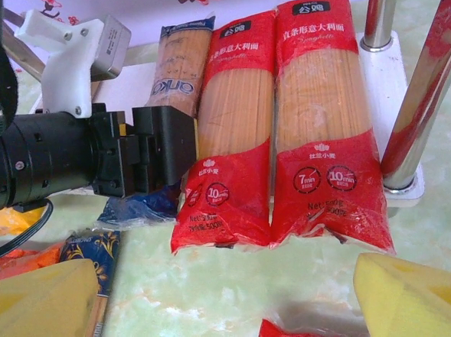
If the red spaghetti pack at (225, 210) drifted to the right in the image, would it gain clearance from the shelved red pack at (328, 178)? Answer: no
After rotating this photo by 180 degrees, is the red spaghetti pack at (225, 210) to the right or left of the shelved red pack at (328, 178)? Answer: right
